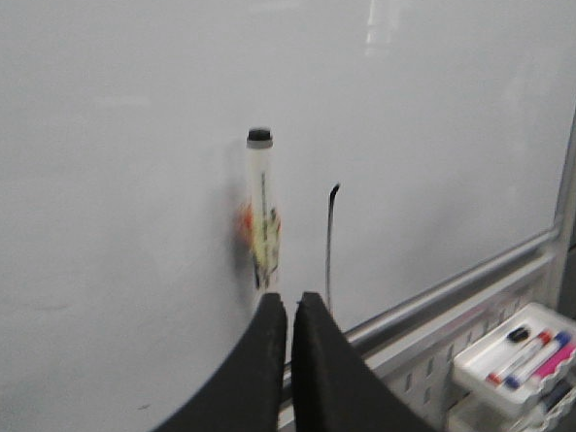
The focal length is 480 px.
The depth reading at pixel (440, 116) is 0.41 meters.
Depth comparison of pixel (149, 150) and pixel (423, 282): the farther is pixel (423, 282).
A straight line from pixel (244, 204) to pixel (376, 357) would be 0.25 meters long.
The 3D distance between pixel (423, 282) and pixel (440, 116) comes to 0.17 meters.
